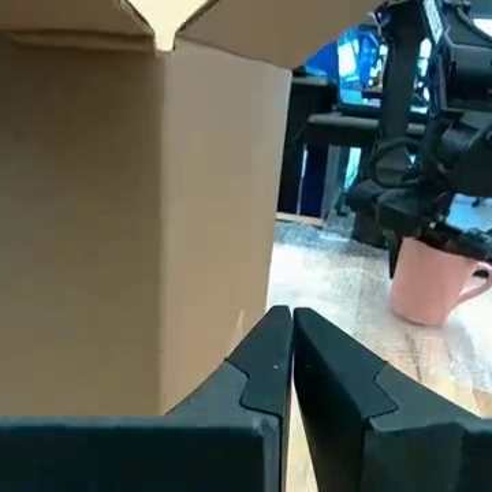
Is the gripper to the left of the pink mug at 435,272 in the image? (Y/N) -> Y
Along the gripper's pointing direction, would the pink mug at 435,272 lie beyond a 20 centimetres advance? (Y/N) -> Y
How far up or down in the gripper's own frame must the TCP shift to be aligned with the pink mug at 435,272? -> 13.4 centimetres down
